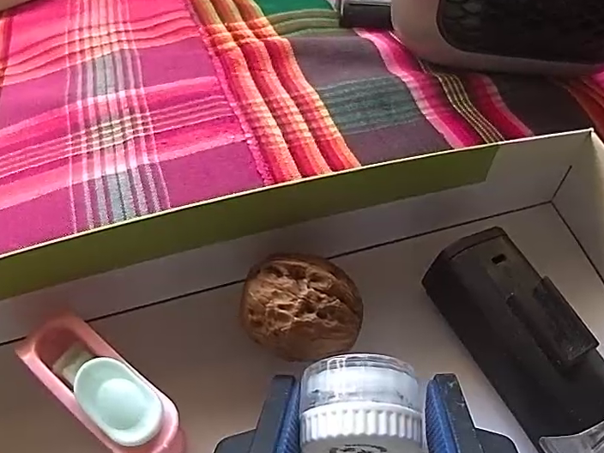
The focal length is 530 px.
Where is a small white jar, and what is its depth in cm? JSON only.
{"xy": [360, 409], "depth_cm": 10.3}
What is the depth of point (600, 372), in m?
0.119
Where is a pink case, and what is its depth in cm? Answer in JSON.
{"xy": [101, 395], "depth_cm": 10.0}
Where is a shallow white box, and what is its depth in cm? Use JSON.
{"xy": [157, 232], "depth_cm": 11.7}
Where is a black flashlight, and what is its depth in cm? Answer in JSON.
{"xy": [526, 343], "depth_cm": 12.3}
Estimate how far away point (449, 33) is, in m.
0.193
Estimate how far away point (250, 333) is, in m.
0.120
